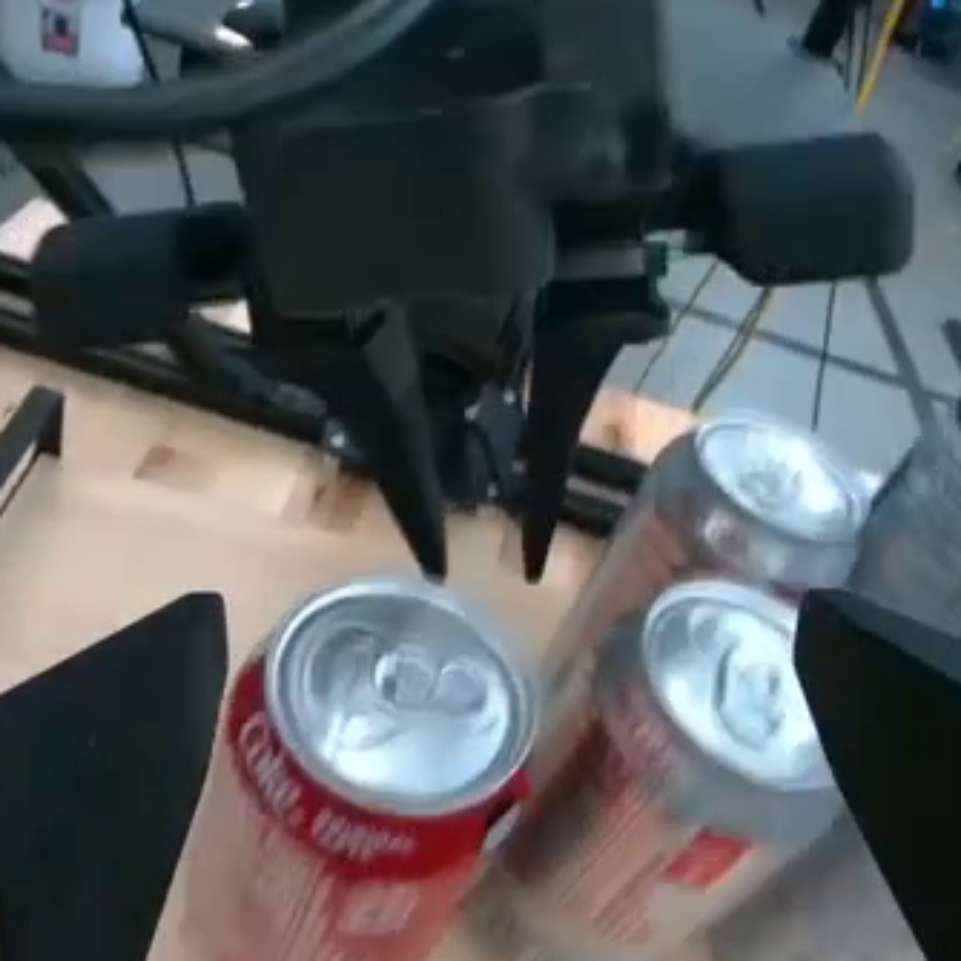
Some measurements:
Q: For alignment with the silver can at column 735, row 557, what lateral step should the arm take, in centimeters?
A: right by 7.0
Q: Along the approach direction, how far must the gripper still advance to reach the silver can at column 735, row 557, in centimeters? Number only.
A: 13.1
